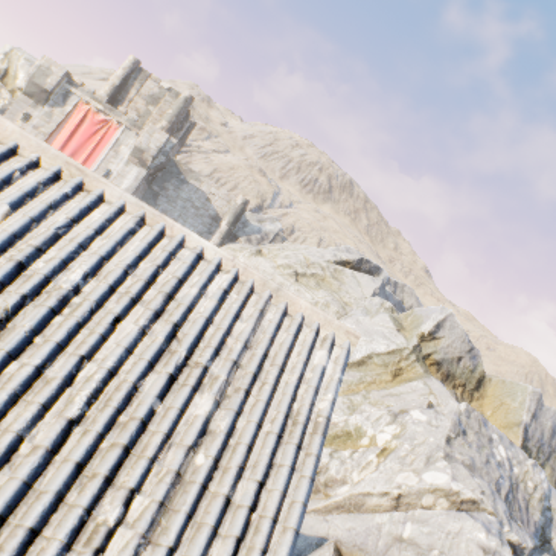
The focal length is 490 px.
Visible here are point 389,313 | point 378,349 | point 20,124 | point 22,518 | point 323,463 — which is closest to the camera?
point 22,518

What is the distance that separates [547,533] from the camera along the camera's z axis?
1905 cm

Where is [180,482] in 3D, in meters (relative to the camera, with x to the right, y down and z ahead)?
(-0.62, 1.37, 3.40)

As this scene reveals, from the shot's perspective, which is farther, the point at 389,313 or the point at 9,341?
the point at 389,313

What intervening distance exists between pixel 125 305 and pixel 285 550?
6.96 ft

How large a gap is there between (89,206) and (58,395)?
1698 millimetres

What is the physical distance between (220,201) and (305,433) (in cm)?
3626

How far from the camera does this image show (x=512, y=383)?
25552 mm

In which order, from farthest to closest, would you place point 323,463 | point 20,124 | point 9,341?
point 20,124
point 323,463
point 9,341

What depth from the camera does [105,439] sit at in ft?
11.1

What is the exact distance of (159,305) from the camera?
408cm

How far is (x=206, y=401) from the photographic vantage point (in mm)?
3785

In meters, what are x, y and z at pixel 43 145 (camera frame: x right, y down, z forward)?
(-1.96, -1.13, 4.57)

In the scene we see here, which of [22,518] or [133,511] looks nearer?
[22,518]

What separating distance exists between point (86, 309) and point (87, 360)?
389 mm

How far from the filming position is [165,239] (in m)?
4.59

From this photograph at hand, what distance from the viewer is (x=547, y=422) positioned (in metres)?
24.7

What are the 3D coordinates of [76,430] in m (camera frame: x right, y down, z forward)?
(-1.24, 0.98, 3.36)

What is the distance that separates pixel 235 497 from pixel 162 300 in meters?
1.61

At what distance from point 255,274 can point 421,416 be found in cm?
1436

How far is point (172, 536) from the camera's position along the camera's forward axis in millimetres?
3149

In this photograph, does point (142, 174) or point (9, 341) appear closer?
point (9, 341)

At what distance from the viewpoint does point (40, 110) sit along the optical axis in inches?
1386
